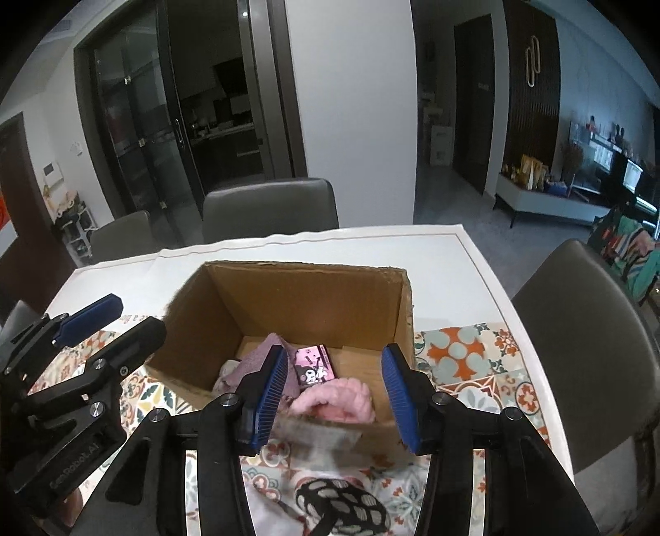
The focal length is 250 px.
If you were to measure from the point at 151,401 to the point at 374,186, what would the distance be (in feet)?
4.36

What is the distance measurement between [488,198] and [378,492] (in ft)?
8.80

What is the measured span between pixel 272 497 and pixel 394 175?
1.37 m

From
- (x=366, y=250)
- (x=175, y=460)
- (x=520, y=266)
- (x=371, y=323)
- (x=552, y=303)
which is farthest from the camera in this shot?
(x=520, y=266)

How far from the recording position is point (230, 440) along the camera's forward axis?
0.198 feet

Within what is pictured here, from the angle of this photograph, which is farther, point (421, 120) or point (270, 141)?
point (421, 120)

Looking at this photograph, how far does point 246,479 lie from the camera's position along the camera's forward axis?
0.701 ft

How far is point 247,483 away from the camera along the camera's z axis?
0.656ft

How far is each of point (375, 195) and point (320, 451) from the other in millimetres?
1302

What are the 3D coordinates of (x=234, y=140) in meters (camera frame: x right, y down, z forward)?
(-1.250, -1.817, 2.668)

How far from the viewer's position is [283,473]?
0.22 m

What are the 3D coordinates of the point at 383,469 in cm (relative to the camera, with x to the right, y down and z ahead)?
(5.4, 20.1, 21.9)

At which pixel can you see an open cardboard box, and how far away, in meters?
[313, 297], 0.271 meters

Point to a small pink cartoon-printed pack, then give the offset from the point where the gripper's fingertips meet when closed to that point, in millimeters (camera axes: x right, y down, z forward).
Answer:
(315,366), offset (-23, 60, 157)

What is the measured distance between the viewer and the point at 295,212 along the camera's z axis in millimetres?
574

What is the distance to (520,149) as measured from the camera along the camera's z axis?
1.59m

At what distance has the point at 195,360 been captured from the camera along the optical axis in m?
0.25

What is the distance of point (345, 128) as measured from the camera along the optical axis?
1.07 m

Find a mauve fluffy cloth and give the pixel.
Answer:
[261, 355]

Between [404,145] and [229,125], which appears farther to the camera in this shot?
[229,125]
